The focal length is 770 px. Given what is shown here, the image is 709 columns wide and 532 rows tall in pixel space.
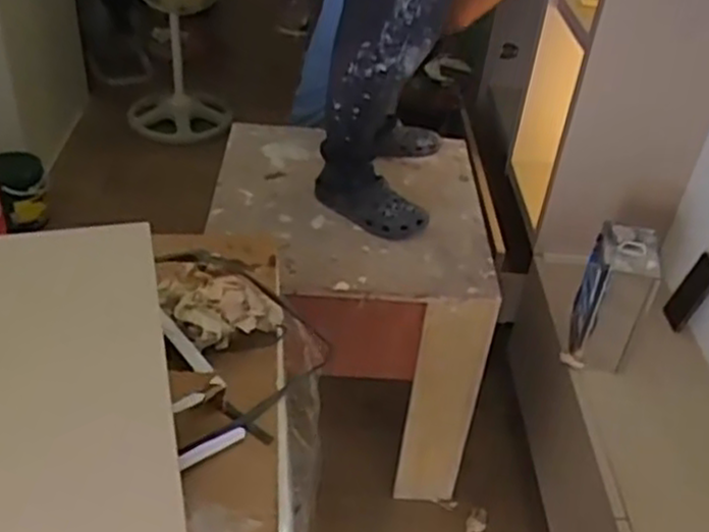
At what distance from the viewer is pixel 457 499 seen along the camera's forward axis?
1.77 metres

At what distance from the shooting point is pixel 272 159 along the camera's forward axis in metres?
1.72

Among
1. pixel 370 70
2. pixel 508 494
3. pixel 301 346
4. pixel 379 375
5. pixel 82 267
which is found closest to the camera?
pixel 82 267

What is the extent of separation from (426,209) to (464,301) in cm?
25.9

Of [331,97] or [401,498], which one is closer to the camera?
[331,97]

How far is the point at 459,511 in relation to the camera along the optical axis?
176.1cm

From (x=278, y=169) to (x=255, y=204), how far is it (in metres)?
0.16

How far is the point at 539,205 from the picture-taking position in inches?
79.38

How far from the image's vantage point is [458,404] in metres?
1.63

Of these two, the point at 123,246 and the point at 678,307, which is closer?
the point at 123,246

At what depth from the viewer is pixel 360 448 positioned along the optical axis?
1.83 metres

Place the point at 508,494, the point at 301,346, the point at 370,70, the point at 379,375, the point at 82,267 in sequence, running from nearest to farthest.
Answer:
the point at 82,267, the point at 301,346, the point at 370,70, the point at 379,375, the point at 508,494

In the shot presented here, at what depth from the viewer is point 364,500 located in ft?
5.76

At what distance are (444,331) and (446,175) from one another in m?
0.43

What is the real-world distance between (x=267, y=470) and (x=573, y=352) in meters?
0.84

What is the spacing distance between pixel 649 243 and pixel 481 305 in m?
0.34

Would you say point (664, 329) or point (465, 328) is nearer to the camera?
point (465, 328)

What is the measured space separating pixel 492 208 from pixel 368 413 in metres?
0.59

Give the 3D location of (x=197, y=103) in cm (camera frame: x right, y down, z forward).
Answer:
(-58.6, -60.6, 287.7)

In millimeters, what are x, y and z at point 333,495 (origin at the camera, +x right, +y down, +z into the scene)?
(-47, 517, 1726)

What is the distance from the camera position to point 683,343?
1.59 m

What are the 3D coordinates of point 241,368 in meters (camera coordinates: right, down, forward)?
(-0.146, 0.133, 0.997)

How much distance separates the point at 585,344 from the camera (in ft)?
4.89
